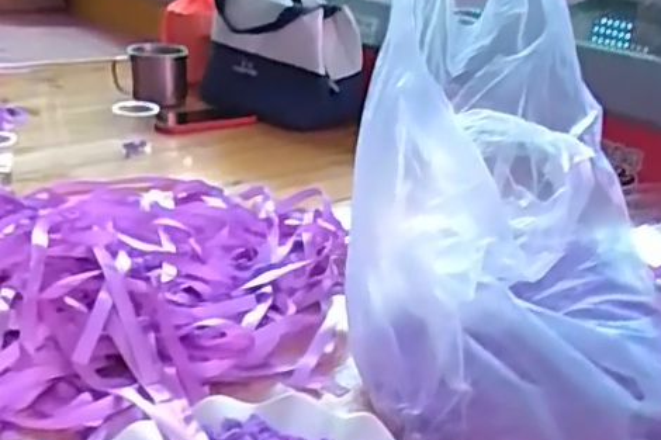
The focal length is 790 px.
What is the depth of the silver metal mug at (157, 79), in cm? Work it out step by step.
Opposite edges: (160, 42), (160, 109)
Physical span: about 9.9 cm
Apparent span = 109 - 42 = 67 px
Distance from the camera = focal length * physical span / apparent span = 790 * 9.9 / 67 = 116.7 cm
